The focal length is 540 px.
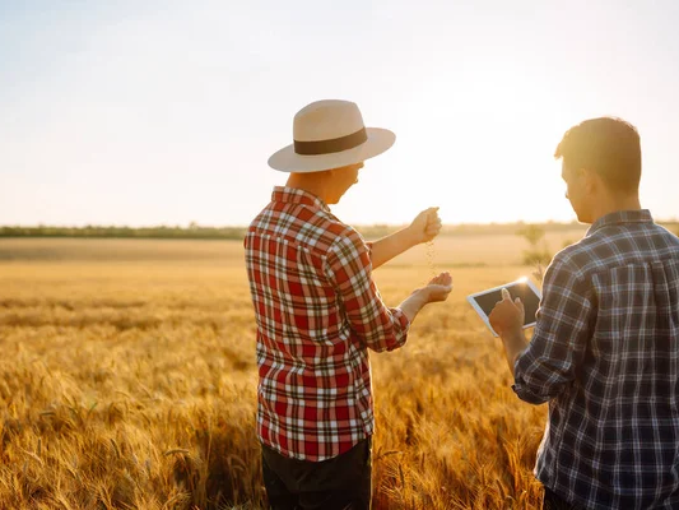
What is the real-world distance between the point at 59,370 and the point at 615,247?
14.0 feet

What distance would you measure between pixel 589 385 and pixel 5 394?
3990 mm

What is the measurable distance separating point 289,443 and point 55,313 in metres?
9.68

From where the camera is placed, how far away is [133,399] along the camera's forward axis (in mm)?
3555

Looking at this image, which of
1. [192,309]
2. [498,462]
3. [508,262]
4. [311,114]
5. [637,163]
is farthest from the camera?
[508,262]

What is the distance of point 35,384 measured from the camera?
3.94 m

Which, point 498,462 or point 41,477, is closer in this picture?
point 41,477

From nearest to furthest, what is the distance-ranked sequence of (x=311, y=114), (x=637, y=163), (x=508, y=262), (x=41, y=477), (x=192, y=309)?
(x=637, y=163) → (x=311, y=114) → (x=41, y=477) → (x=192, y=309) → (x=508, y=262)

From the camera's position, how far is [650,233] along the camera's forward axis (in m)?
1.66

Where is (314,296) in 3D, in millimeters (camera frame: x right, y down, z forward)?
(-83, 134, 1751)

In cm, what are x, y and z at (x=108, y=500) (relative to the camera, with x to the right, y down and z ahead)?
(-94, 100, 220)

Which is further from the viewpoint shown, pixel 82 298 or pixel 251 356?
pixel 82 298

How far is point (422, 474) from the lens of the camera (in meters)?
2.51

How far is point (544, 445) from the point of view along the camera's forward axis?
1897 millimetres

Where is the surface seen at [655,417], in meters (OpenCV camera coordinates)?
(0.97, 0.50, 1.70)

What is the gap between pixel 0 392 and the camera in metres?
3.97

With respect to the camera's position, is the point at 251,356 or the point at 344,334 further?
the point at 251,356

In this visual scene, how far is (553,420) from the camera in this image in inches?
72.4

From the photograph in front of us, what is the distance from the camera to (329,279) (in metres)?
1.71

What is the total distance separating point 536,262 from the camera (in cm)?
212

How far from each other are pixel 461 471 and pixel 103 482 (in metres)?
1.62

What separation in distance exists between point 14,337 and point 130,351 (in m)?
2.27

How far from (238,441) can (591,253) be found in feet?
6.98
